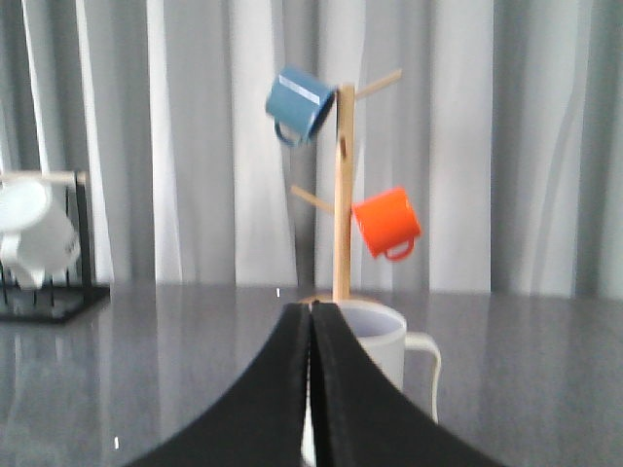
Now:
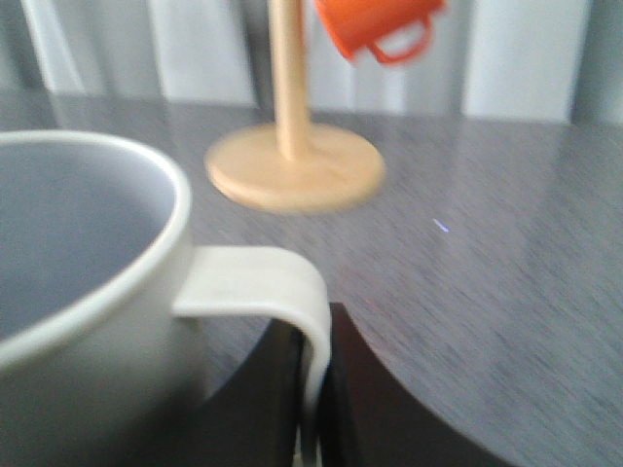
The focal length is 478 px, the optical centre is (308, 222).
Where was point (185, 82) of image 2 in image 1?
[252, 272]
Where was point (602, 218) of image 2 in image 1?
[513, 337]
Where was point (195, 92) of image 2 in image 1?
[258, 279]
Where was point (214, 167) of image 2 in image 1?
hidden
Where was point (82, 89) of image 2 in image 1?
[181, 279]
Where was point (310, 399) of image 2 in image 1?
moved
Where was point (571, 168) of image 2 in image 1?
[496, 316]
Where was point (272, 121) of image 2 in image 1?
[314, 294]
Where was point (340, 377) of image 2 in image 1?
on the gripper
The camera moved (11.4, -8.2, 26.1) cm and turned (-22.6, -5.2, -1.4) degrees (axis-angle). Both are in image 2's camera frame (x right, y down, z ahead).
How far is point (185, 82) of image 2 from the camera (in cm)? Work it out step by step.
Same point in image 1: (252, 272)
Lens distortion: small
With the camera's turn undone = (252, 272) rotated by (22.6, 5.2, 1.4) degrees = (296, 79)
Parallax in x = 296 - 185 = 111 px
Pixels from centre = 296 - 308 = -12 px
Depth = (focal length × move right - pixels from centre × move ahead) / parallax = (478 × 11.4 - (-12) × 26.1) / 111 = (5449.2 - (-313.2)) / 111 = 5762.4 / 111 = 51.9 cm
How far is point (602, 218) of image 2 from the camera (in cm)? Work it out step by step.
Same point in image 1: (513, 337)
Lens distortion: small
With the camera's turn undone = (513, 337) rotated by (22.6, 5.2, 1.4) degrees = (562, 152)
Parallax in y = 152 - 218 = -66 px
Pixels from centre = 152 - 222 = -70 px
Depth = (focal length × move down - pixels from centre × move ahead) / parallax = (478 × (-8.2) - (-70) × 26.1) / (-66) = (-3919.6 - (-1827)) / (-66) = -2092.6 / (-66) = 31.7 cm
